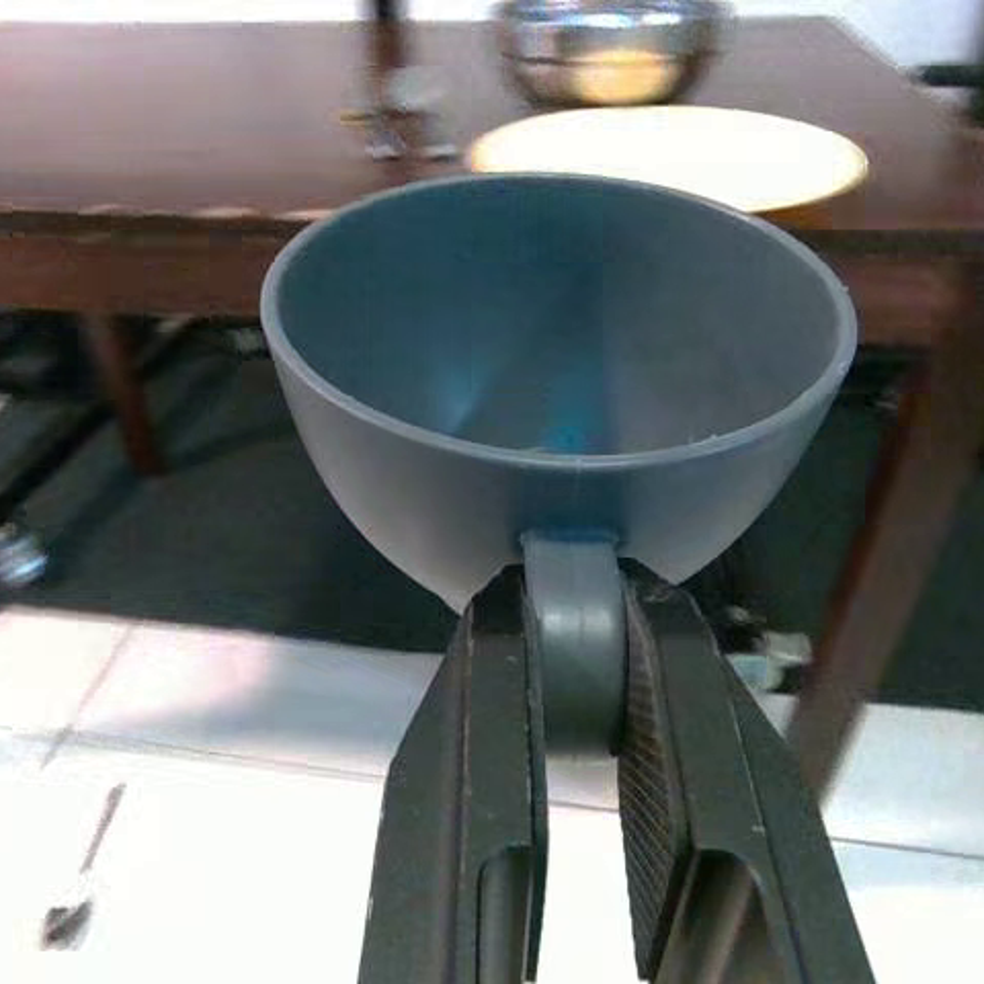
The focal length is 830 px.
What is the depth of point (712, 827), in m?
0.065
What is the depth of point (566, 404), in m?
0.184
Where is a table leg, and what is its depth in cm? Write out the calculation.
Pixel: (944, 429)
Edges: (869, 500), (946, 534)
Size in the image = √((946 - 869)² + (534 - 500)²) = 84 px
Physical size ≈ 5.0 cm
Depth = focal length · physical size / size in the image = 830 · 5.0 / 84 = 49.4 cm
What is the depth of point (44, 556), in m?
1.150
